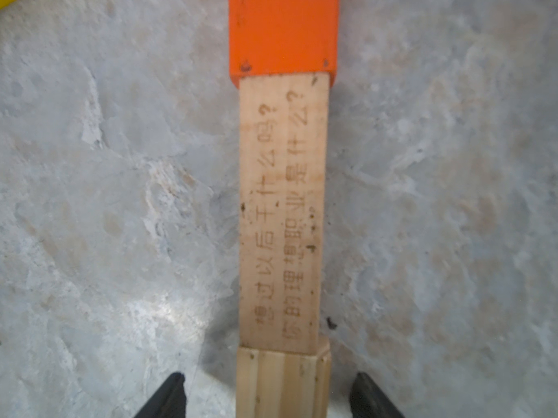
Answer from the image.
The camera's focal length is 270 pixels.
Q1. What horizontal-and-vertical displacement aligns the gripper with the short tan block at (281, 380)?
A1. 0 cm to the right, 1 cm up

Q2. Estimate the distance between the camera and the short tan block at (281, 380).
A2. roughly 9 cm

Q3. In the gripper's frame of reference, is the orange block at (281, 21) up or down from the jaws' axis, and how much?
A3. 10 cm up

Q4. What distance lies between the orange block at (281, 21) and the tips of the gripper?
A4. roughly 10 cm

